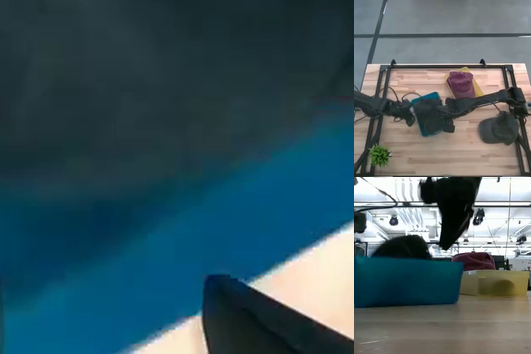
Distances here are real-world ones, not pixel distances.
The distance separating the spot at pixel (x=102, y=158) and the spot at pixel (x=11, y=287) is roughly 54 millimeters.
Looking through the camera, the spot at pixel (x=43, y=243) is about 186 millimeters away.
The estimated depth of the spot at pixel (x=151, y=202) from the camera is 198 millimeters.
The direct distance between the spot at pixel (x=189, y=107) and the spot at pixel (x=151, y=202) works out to 35 millimeters.
